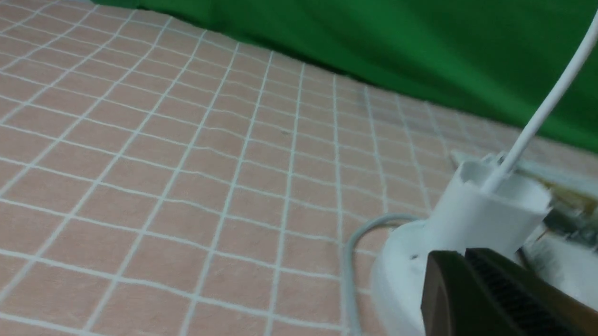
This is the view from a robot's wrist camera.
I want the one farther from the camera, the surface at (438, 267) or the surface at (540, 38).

surface at (540, 38)

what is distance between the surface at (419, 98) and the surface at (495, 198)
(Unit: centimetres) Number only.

40.1

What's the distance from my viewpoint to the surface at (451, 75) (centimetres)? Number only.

64.7

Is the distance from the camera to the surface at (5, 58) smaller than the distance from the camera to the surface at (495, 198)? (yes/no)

no

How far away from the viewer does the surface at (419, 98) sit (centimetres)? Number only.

67.3

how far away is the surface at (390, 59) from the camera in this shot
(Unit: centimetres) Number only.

64.4

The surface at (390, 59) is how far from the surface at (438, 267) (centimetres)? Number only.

57.8

